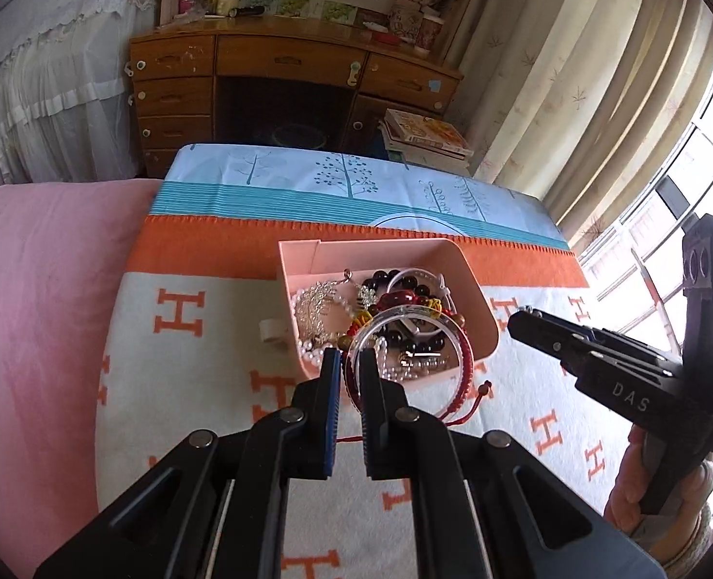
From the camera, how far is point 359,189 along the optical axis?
37.4 cm

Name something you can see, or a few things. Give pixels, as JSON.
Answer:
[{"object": "wooden desk", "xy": [291, 83]}]

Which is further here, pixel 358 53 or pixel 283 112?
pixel 283 112

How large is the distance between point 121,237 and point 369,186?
40.7 centimetres

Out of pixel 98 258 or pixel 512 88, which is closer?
pixel 98 258

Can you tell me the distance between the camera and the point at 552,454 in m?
0.237

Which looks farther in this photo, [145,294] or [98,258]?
[98,258]

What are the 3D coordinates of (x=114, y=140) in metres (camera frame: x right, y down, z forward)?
(-0.966, -0.580, 0.773)

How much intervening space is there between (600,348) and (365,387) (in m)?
0.117

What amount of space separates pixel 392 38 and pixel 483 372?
3.797ft

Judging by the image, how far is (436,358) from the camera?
24.1 centimetres

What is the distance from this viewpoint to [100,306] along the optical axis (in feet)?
1.027

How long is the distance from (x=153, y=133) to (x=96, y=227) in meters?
0.774

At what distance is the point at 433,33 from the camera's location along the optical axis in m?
0.806

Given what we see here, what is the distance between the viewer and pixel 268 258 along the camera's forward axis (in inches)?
11.07

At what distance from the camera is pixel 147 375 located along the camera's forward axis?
0.626 ft

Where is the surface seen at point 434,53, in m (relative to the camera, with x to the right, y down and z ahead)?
(0.327, -0.961, 0.903)

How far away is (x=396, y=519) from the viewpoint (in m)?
0.182
